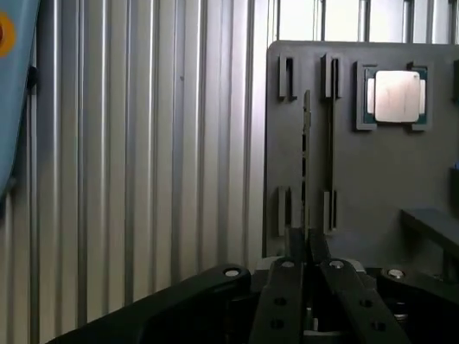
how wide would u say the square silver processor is 4.8 centimeters
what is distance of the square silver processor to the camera 27.8 centimeters
